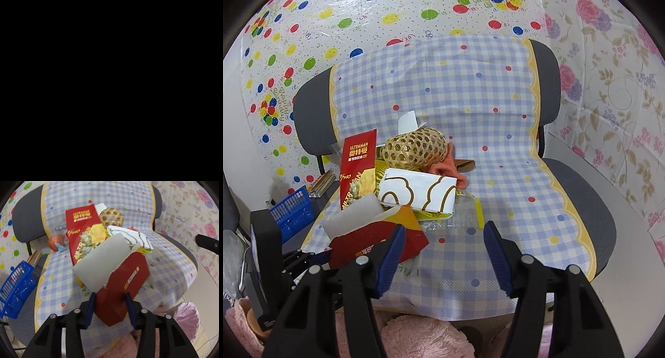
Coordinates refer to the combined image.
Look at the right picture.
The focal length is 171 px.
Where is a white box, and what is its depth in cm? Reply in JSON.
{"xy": [417, 194], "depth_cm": 26.0}
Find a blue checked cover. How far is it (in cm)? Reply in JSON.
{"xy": [513, 179], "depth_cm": 36.7}
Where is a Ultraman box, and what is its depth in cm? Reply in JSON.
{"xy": [358, 165], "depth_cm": 27.7}
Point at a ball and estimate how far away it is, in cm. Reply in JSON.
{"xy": [415, 148], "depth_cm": 32.0}
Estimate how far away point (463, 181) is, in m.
0.326
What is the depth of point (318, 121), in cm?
39.0
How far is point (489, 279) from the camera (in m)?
0.200
